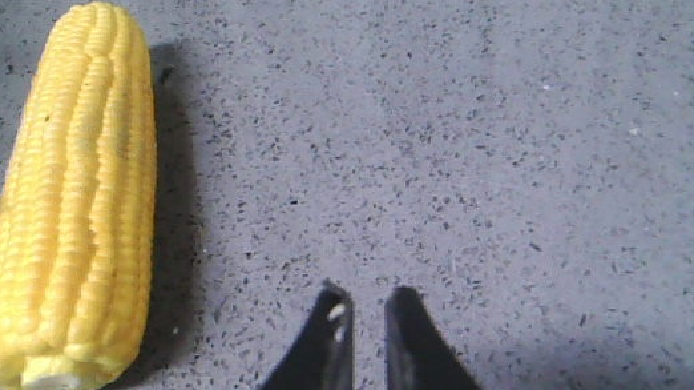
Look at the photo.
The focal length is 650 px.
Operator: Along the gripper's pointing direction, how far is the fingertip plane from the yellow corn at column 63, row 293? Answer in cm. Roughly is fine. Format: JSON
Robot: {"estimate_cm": 6}
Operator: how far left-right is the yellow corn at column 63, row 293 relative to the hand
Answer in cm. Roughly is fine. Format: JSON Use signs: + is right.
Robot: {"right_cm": -9}
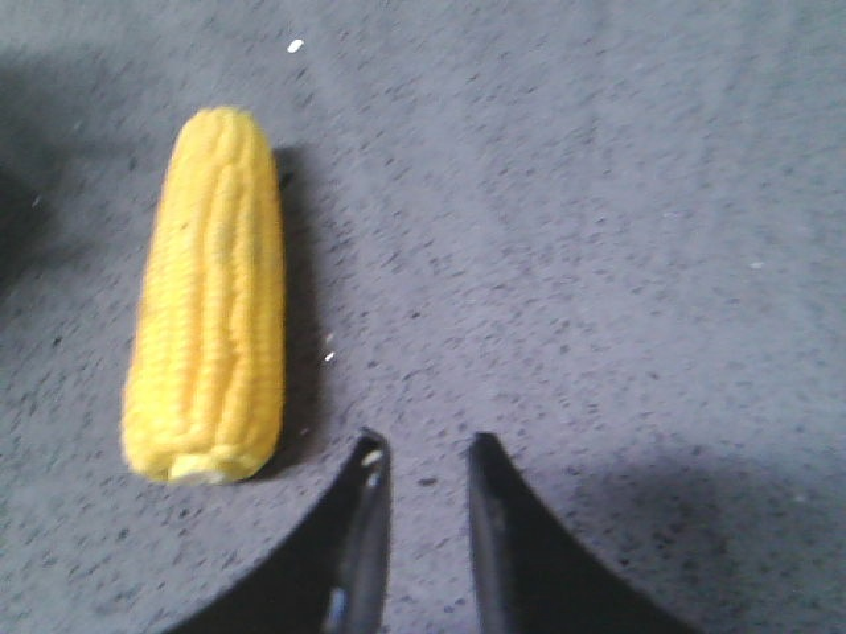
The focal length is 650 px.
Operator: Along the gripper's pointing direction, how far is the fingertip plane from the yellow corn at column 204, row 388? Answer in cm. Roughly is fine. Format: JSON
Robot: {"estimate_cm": 8}
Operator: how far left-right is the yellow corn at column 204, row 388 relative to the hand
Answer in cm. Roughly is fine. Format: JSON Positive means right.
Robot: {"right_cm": -7}
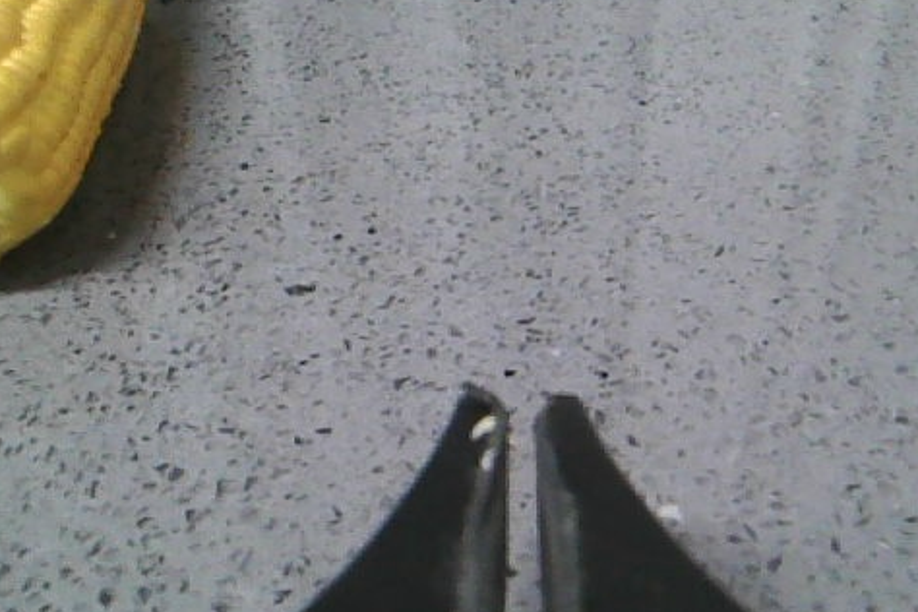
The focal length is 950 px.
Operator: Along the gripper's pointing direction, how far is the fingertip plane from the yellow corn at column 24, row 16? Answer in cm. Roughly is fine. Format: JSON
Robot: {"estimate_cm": 11}
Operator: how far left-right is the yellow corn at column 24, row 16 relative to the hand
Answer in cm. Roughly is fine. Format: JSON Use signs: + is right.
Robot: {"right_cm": -11}
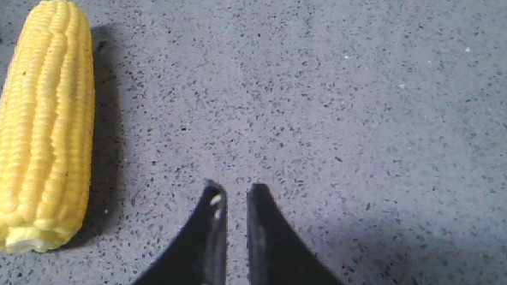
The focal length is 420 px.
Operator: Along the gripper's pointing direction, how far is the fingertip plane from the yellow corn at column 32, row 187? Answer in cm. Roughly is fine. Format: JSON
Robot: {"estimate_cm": 6}
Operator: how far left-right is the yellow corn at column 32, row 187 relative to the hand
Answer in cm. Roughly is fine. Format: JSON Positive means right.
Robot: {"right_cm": -9}
